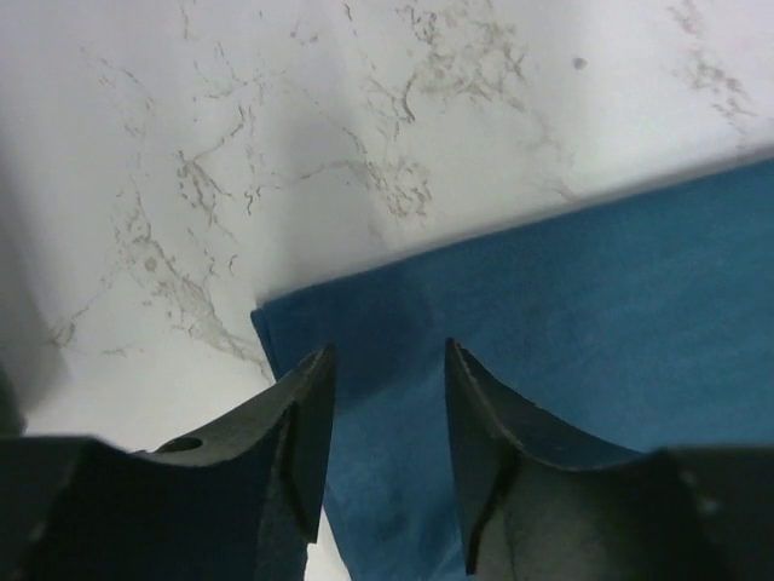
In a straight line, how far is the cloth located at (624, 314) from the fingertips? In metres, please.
0.085
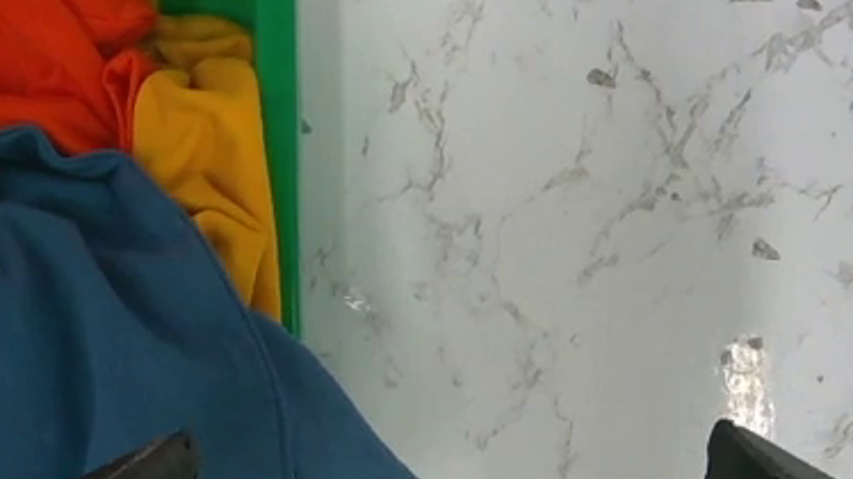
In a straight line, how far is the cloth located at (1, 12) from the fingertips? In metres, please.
0.185
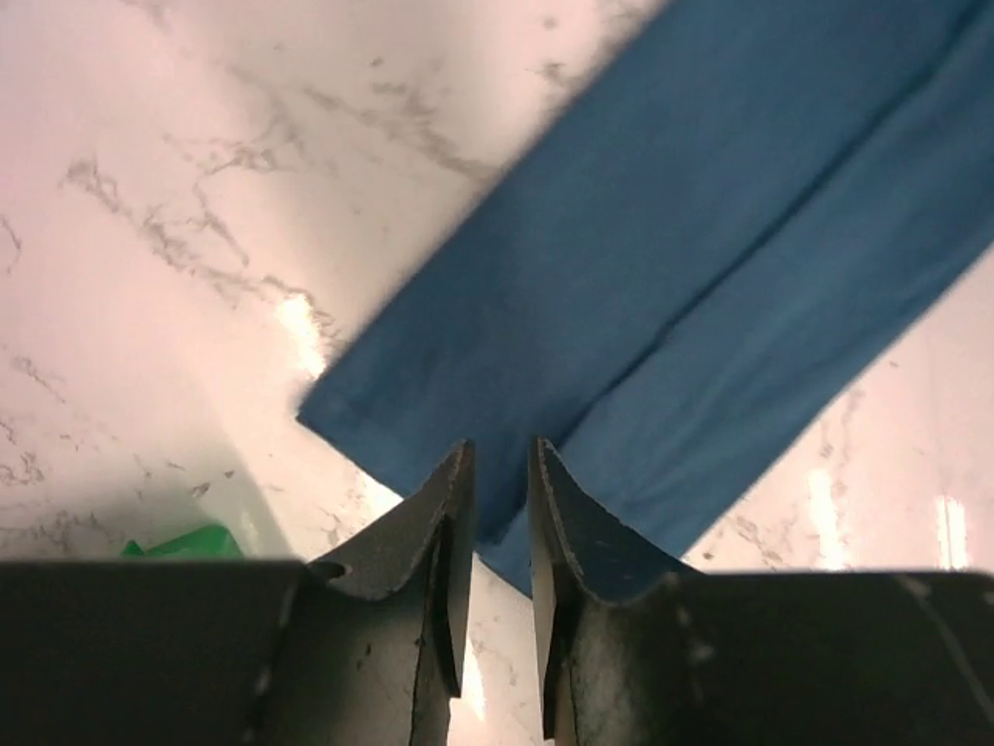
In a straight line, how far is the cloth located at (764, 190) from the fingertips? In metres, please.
0.238
